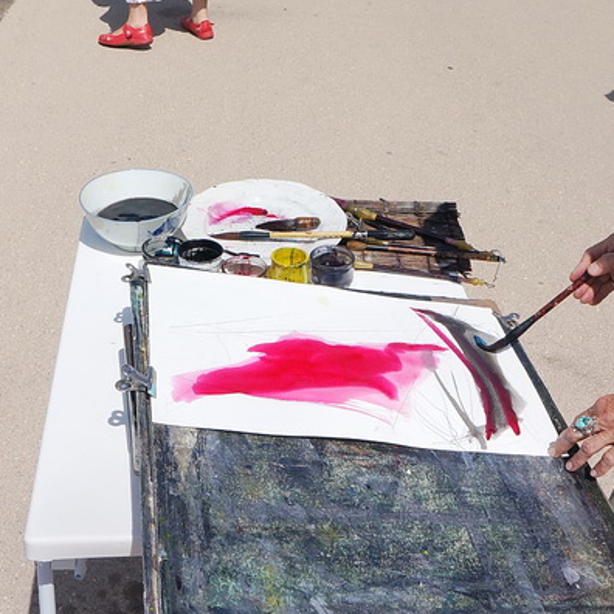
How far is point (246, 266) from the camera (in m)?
2.191
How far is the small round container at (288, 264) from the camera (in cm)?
217.2
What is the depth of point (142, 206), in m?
2.512
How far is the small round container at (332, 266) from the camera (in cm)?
217.6
